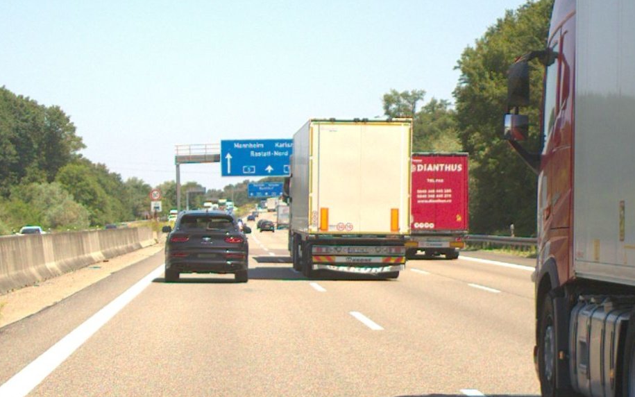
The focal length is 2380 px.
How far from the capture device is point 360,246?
5842cm

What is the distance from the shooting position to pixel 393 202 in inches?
2290

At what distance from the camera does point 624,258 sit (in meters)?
15.6

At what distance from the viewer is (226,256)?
54.3 metres

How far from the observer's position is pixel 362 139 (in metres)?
58.1

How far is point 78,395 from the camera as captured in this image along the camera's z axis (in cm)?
1946

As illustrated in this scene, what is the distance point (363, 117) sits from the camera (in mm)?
58184

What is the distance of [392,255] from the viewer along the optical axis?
191 feet

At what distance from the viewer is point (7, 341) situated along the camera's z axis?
90.3 feet
